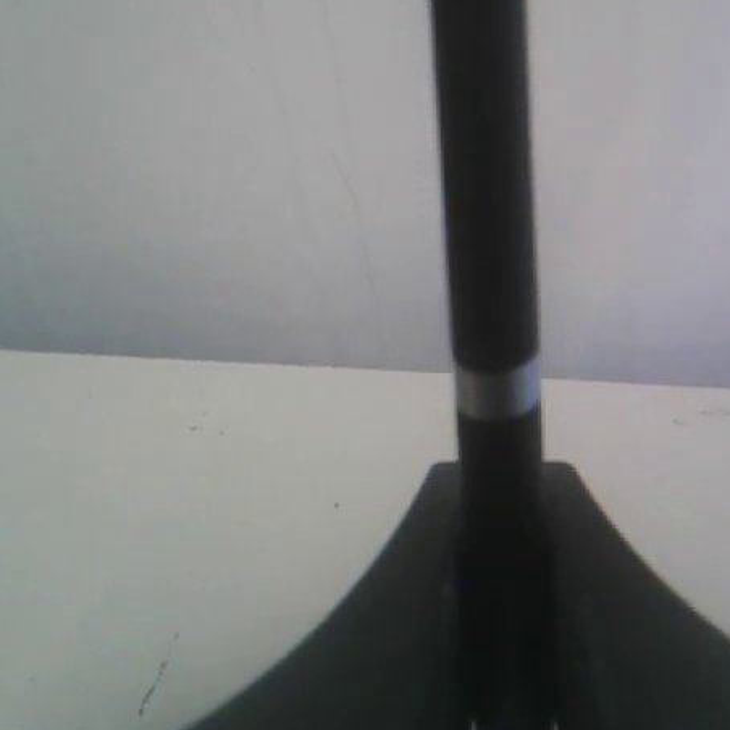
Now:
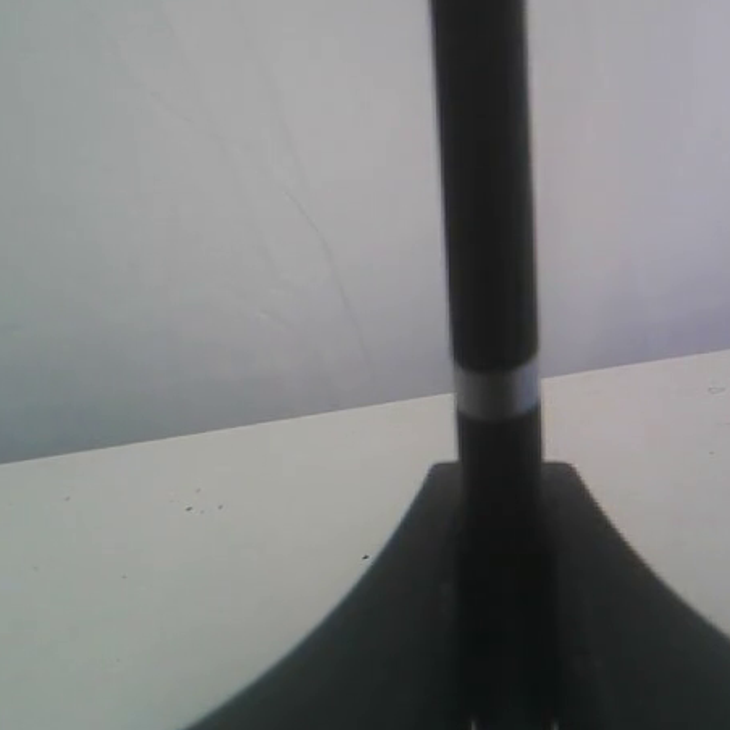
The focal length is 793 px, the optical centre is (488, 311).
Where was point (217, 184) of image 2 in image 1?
[274, 137]
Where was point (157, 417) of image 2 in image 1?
[181, 332]
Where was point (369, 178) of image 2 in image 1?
[411, 159]
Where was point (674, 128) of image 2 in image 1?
[699, 172]
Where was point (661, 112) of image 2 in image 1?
[690, 155]
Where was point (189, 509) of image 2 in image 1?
[192, 423]
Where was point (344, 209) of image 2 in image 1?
[384, 182]
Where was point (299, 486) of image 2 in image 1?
[291, 424]
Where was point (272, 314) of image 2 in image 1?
[301, 262]
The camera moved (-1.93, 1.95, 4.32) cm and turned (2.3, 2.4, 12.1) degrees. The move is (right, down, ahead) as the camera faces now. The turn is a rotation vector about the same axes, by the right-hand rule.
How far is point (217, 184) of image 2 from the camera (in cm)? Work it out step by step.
In image 1: (274, 137)
Lens distortion: small
Without the rotation = (274, 137) rotated by (-2.3, -2.4, -12.1) degrees = (211, 220)
Disparity in y = 220 − 184 = 36 px
Pixels from centre = 220 − 311 = -91 px
Depth = (focal length × move down − pixels from centre × move ahead) ÷ disparity = (793 × 1.95 − (-91) × 4.32) ÷ 36 = (1546.35 − (-393.12)) ÷ 36 = 1939.47 ÷ 36 = 53.9 cm
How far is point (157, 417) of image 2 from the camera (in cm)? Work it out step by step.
In image 1: (181, 332)
Lens distortion: small
Without the rotation = (181, 332) rotated by (-2.3, -2.4, -12.1) degrees = (156, 433)
Disparity in y = 433 − 417 = 16 px
Pixels from centre = 433 − 311 = 122 px
Depth = (focal length × move down − pixels from centre × move ahead) ÷ disparity = (793 × 1.95 − 122 × 4.32) ÷ 16 = (1546.35 − 527.04) ÷ 16 = 1019.31 ÷ 16 = 63.7 cm
